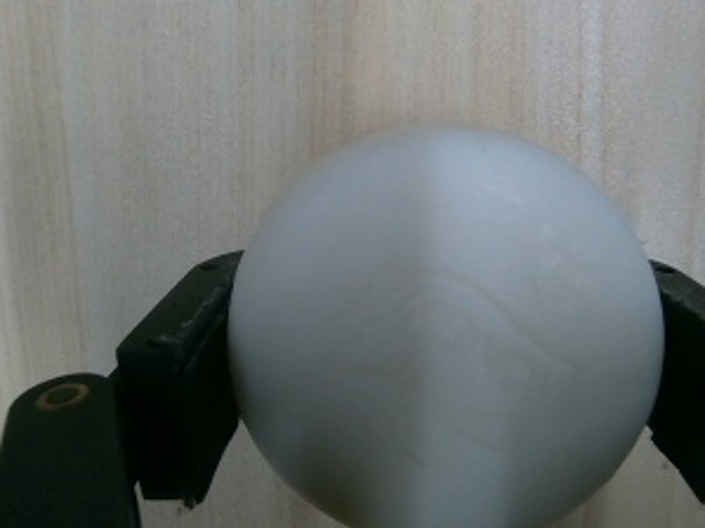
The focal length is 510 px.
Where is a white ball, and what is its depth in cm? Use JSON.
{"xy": [444, 331], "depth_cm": 6.5}
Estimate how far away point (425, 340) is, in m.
0.065
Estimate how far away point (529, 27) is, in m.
0.100
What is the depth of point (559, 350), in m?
0.066
